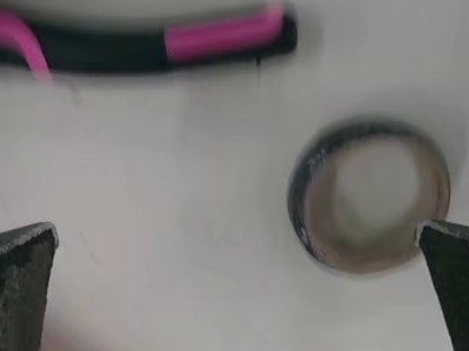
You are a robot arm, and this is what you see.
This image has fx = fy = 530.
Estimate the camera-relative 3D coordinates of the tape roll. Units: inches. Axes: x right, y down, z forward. (1.3, -0.2, 5.4)
